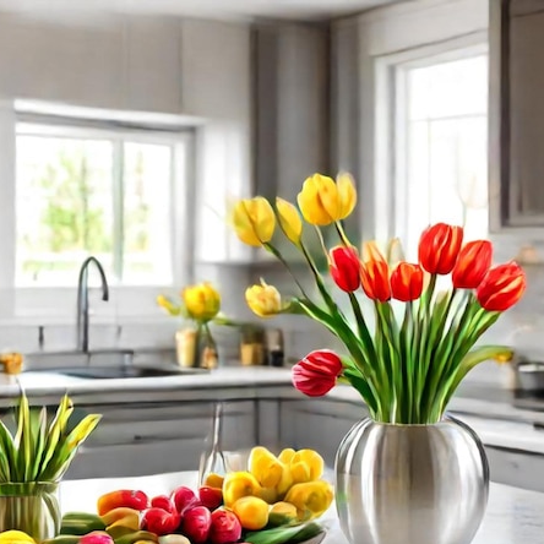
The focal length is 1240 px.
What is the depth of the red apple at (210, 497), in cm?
189.6
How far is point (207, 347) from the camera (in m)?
5.17
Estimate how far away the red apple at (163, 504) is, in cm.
178.3
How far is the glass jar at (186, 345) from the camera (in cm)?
517.6
